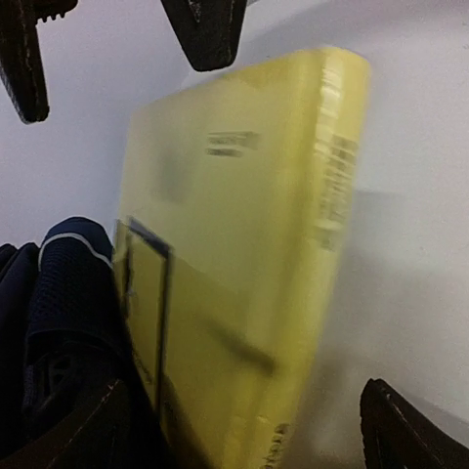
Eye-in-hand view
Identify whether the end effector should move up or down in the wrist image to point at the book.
up
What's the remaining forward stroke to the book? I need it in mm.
about 13 millimeters
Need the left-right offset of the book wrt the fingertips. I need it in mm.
3 millimeters to the left
